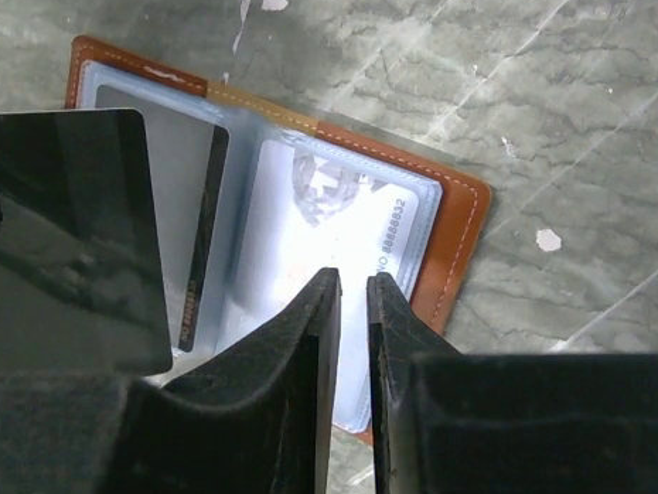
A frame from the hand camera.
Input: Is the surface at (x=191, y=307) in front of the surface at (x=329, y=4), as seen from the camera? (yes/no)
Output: no
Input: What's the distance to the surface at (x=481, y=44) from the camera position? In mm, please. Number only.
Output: 152
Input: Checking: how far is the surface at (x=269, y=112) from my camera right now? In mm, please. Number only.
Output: 180
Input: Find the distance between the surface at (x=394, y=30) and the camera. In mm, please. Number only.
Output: 160
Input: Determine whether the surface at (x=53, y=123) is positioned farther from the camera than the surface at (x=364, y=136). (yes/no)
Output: no
